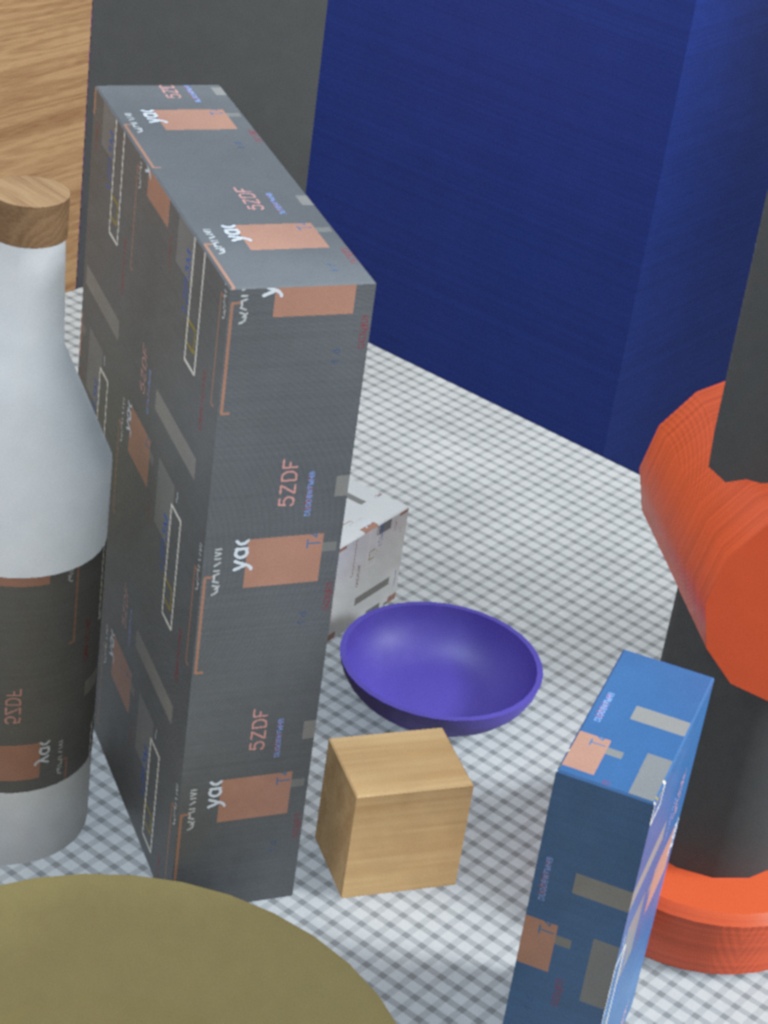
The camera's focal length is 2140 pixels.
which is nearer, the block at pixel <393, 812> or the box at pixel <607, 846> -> The box.
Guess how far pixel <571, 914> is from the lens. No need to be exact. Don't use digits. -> Seventy-eight centimetres.
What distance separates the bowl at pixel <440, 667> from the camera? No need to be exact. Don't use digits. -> One hundred ten centimetres.
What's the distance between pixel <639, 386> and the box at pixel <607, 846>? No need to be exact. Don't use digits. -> One hundred fifty-three centimetres.
